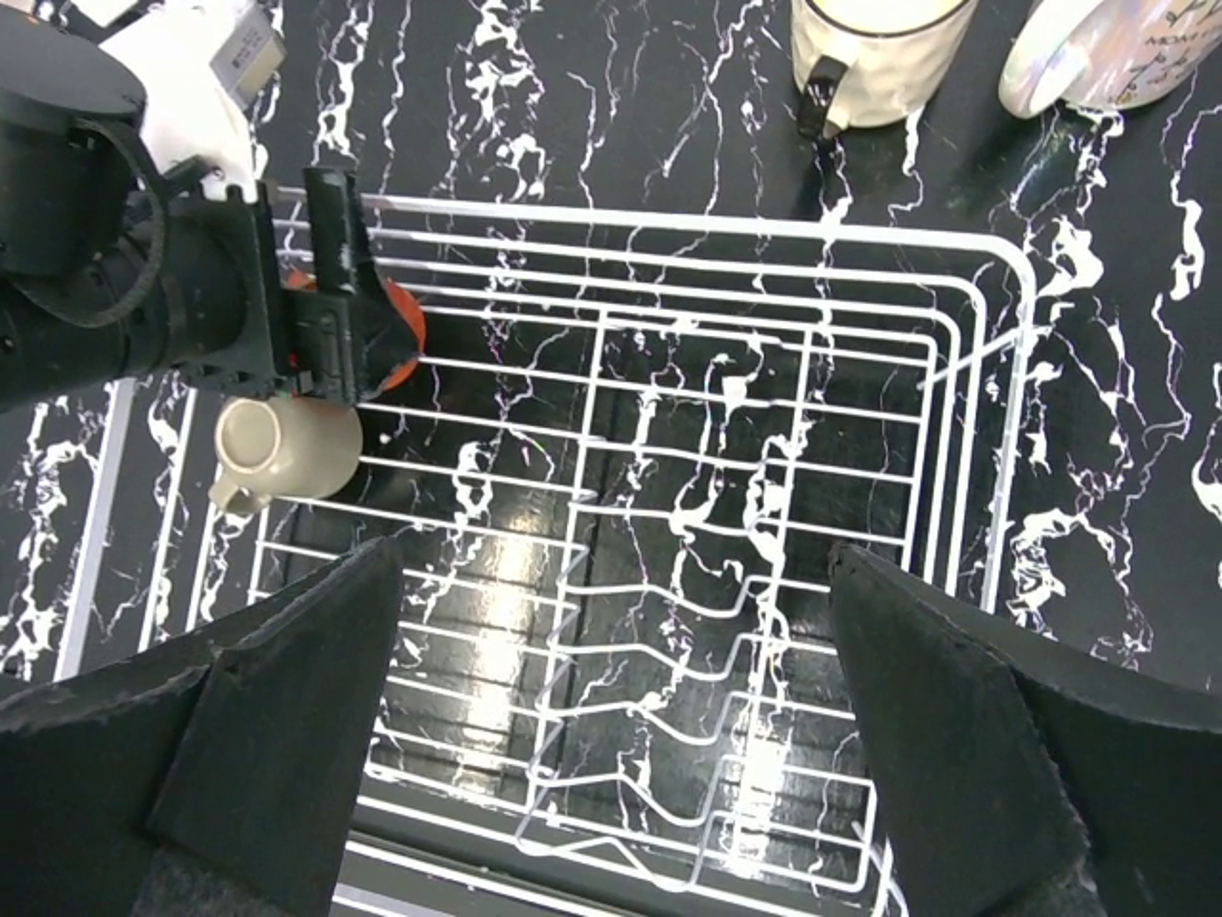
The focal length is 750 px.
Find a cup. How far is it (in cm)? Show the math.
Pixel: (281, 447)
Edges: (218, 456), (359, 456)
Size in pixels = 359 − 218 = 141 px
Actual size ≈ 7.1 cm
Depth = focal length × actual size / size in pixels = 750 × 7.1 / 141 = 37.8 cm
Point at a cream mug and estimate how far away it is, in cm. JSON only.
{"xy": [1110, 56], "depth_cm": 34.9}
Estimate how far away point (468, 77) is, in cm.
46.6
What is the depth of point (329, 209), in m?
0.304
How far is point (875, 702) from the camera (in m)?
0.122
